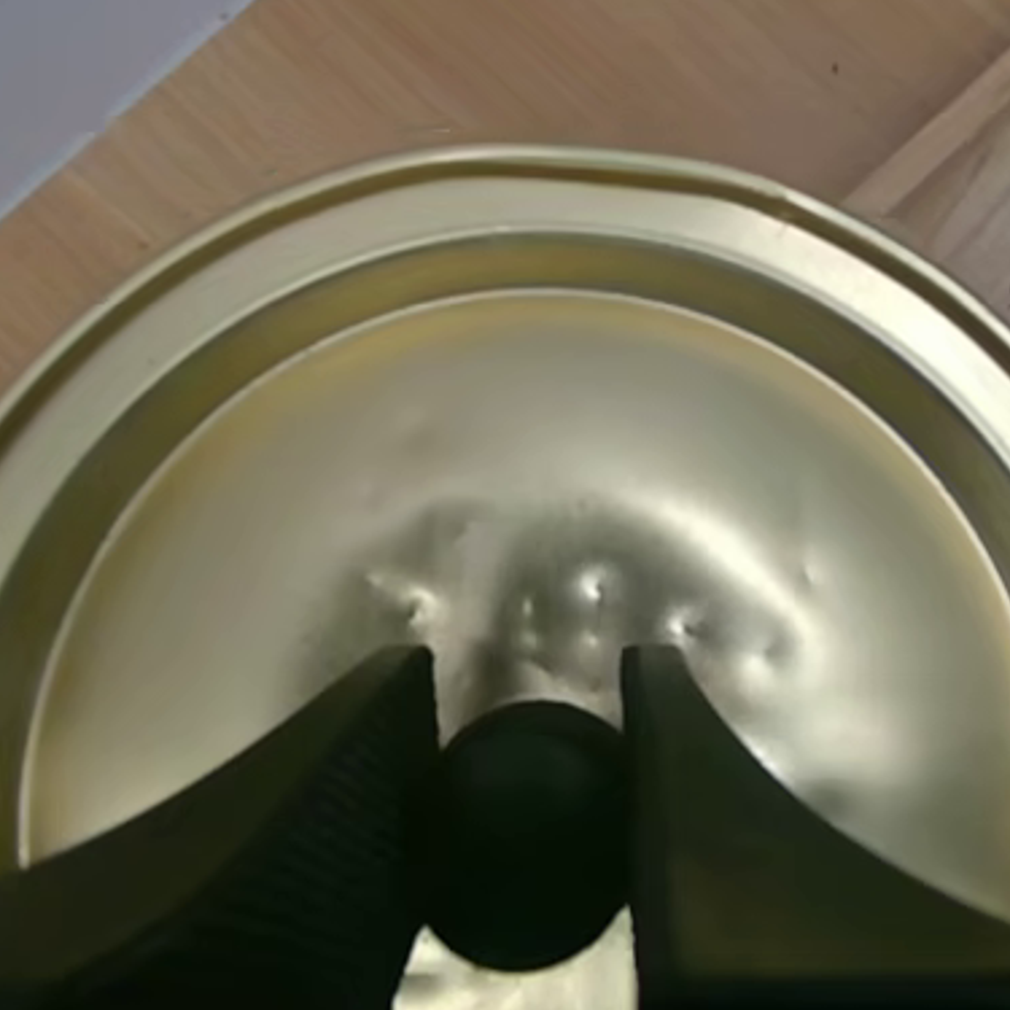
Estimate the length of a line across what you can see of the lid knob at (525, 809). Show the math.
Real size: about 2.9 cm
Opposite edges: (525, 701), (525, 970)
Apparent size = 970 - 701 = 269 px
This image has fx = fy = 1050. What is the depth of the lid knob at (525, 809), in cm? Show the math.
Distance from the camera = focal length * real size / apparent size = 1050 * 2.9 / 269 = 11.3 cm
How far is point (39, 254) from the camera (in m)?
0.248
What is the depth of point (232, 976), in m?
0.073
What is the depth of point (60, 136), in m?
0.250
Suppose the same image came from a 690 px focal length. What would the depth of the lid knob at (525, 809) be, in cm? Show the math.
Distance from the camera = focal length * real size / apparent size = 690 * 2.9 / 269 = 7.4 cm
